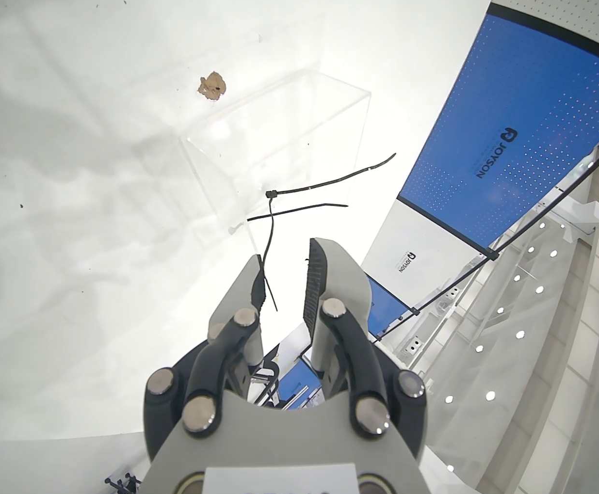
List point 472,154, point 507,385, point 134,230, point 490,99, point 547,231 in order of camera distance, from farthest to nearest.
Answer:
1. point 547,231
2. point 507,385
3. point 472,154
4. point 490,99
5. point 134,230

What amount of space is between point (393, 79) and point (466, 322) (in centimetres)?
553.9

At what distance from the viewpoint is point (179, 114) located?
11.3 centimetres

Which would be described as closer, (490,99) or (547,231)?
(490,99)

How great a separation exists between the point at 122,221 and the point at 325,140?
17.2 centimetres

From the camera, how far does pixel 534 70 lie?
976mm

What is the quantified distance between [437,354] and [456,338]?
463mm

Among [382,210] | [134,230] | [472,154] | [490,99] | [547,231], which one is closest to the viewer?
[134,230]

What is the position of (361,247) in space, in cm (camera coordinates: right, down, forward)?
(14.8, -0.1, 56.3)

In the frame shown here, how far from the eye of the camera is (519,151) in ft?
4.202

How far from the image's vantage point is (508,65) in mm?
1047

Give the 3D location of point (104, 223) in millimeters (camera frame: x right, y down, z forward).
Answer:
(-100, -12, 118)

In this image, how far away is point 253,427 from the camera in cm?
5.8

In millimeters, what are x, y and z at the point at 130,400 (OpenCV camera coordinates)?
(-178, 162, 247)

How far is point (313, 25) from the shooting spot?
13.2 centimetres

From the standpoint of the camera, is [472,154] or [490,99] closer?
[490,99]

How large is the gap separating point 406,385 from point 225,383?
51 millimetres

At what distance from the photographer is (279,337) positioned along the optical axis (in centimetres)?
55.6

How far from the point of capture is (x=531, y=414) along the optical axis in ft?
10.215

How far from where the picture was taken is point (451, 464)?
328.5 cm

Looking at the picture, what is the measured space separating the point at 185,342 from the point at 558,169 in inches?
74.32

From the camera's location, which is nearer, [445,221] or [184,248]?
[184,248]

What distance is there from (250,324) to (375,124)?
26.1 centimetres
